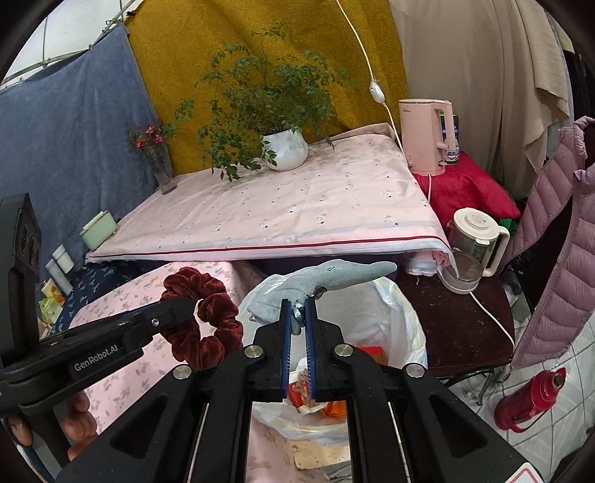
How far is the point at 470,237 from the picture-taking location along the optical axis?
0.437 m

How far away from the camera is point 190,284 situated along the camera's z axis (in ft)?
0.540

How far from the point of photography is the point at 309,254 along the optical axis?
411mm

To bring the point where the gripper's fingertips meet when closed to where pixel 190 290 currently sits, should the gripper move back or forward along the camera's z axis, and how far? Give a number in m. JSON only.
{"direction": "forward", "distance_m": 0.033}

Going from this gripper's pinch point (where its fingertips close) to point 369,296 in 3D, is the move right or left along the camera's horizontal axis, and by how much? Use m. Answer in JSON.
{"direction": "right", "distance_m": 0.107}

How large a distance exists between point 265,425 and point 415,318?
229 millimetres

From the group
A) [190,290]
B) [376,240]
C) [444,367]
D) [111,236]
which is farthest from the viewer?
[111,236]

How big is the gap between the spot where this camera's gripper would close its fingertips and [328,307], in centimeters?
27.6

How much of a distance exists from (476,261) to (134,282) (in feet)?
3.137

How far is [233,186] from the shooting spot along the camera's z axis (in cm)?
76.9

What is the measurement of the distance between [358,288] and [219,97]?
81.5cm

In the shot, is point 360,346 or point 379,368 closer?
point 379,368

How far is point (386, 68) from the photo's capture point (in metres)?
0.573

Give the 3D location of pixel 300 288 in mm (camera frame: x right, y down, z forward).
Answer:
(1, 22, 131)

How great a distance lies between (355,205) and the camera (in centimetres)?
46.3

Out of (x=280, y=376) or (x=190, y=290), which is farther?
(x=190, y=290)

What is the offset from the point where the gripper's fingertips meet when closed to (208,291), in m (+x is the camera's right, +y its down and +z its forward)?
(-0.074, -0.004, 0.044)

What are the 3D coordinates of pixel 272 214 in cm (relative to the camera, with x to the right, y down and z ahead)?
(-6.0, -7.9, 51.3)

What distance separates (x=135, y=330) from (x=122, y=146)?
1340mm

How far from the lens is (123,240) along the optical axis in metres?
0.700

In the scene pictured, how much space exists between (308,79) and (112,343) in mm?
749

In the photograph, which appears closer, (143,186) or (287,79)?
(287,79)

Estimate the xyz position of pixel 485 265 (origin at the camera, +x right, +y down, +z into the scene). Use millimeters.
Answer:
(525, 45, 490)

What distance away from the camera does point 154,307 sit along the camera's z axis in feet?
0.392

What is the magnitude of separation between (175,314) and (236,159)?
672mm

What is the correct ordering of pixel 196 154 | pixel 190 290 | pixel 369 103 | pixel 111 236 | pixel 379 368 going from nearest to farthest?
pixel 379 368, pixel 190 290, pixel 369 103, pixel 111 236, pixel 196 154

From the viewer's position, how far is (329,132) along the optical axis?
0.877m
